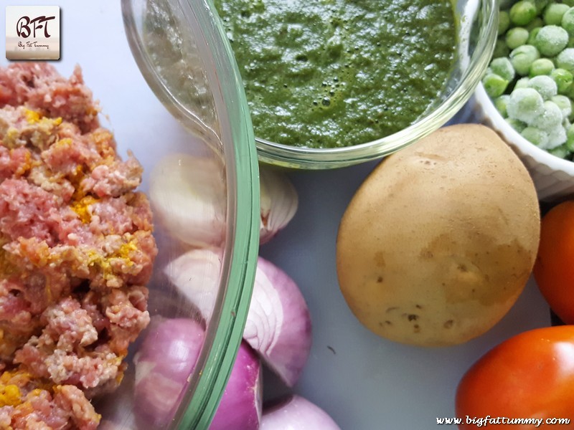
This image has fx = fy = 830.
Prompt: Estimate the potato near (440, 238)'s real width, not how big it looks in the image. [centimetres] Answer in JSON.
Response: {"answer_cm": 6.7}

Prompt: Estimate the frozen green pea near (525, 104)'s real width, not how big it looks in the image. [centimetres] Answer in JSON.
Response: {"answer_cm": 1.0}

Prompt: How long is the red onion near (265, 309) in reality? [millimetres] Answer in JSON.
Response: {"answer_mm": 49}

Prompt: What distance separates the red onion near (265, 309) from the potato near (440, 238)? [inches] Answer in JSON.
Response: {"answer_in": 2.3}

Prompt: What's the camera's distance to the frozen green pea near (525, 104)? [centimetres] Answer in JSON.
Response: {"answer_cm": 25.0}

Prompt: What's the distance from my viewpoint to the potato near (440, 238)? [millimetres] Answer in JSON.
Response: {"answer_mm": 235}

